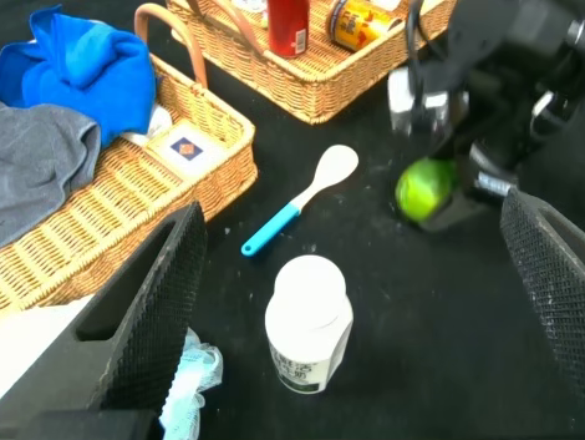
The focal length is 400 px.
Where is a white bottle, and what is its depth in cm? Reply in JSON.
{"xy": [310, 313], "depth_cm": 22.2}
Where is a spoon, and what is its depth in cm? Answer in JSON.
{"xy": [337, 162], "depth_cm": 46.7}
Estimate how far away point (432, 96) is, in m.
0.295
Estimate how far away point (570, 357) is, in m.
0.090
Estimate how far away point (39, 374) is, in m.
0.070
